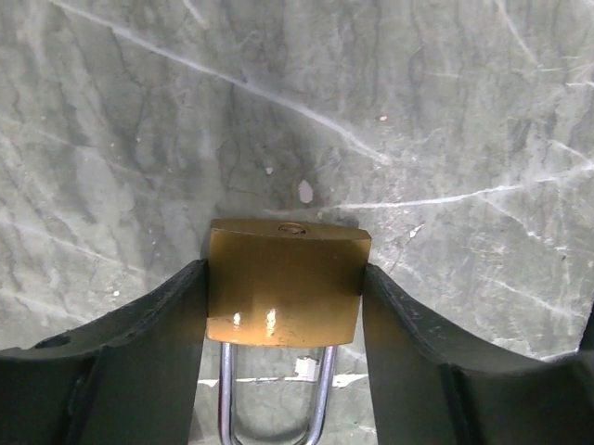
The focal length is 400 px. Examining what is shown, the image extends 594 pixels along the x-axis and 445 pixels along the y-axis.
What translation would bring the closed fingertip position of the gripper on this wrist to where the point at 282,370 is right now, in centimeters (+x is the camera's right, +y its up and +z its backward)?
(-0.4, -4.6, -2.4)

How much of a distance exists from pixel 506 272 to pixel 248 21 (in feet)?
0.46

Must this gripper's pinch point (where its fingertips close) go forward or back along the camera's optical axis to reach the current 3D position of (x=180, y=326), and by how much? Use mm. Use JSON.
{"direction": "back", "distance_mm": 46}

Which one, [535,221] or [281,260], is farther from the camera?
[535,221]

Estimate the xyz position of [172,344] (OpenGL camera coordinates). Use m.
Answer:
(-0.030, -0.029, -0.095)

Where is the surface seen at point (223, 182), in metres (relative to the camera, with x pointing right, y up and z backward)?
(-0.026, 0.014, -0.144)

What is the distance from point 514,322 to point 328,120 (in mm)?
124

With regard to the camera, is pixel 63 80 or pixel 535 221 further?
pixel 535 221

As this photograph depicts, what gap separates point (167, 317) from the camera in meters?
0.09

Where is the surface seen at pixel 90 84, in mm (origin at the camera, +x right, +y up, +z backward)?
(-66, 44, -129)

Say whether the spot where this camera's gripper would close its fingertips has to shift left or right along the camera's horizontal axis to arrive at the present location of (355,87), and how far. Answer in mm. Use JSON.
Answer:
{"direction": "right", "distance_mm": 23}

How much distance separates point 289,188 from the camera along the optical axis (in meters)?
0.15

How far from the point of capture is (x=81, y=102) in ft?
0.43

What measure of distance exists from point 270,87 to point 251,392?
128 millimetres

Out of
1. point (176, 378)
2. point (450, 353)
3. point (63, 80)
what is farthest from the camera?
point (63, 80)

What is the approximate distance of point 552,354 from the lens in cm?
18.4

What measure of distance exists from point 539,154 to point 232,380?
154 mm

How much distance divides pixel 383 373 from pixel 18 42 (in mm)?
144

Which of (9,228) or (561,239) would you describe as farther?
(561,239)

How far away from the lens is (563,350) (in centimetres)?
18.4

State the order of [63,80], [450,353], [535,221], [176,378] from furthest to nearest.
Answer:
[535,221]
[63,80]
[176,378]
[450,353]

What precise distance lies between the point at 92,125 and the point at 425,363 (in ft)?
0.41

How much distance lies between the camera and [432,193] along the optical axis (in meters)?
0.15

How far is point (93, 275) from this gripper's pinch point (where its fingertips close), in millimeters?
74

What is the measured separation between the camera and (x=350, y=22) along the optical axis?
0.426 feet

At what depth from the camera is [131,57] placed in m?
0.13

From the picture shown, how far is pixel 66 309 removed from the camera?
0.15m
